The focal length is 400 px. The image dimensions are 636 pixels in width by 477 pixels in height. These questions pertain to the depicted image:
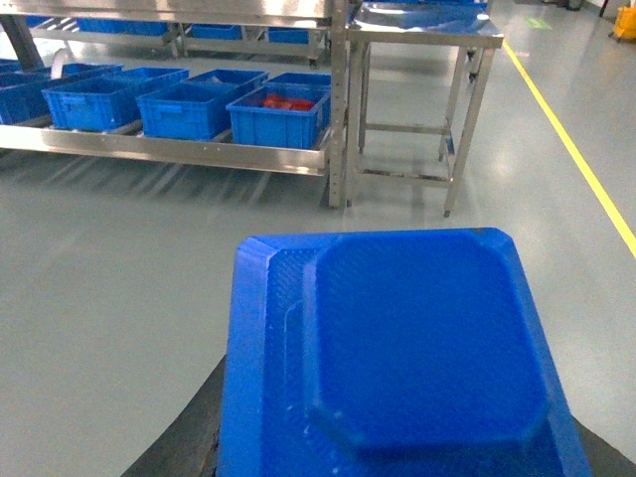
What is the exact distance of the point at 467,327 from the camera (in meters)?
0.062

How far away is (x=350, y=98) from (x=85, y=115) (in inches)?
45.90

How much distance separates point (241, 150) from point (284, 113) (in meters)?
0.243

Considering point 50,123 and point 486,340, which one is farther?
point 50,123

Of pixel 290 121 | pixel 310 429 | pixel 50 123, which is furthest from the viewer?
pixel 50 123

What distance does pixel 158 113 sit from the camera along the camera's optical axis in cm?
167.7

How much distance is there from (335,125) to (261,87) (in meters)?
0.511

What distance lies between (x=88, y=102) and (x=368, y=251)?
206.2 centimetres

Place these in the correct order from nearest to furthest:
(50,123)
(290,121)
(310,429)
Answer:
1. (310,429)
2. (290,121)
3. (50,123)

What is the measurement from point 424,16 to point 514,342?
1915mm

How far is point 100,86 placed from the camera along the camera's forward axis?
201.9 centimetres

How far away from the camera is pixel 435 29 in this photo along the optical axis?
4.830ft

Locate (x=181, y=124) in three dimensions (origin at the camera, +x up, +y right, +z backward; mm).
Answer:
(526, -620, -1691)

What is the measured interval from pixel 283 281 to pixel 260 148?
1650mm

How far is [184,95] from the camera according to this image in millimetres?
2019

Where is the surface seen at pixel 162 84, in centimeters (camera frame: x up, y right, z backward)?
(85.9, -86.6, -208.9)

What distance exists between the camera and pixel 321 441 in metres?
0.058

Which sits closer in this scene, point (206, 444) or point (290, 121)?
point (206, 444)

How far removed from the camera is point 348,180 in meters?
1.876

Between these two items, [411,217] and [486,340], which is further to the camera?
[411,217]

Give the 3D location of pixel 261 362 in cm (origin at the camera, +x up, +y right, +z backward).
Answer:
(-1.8, -1.1, -6.4)

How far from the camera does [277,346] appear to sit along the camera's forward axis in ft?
0.211

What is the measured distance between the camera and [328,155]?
5.657ft
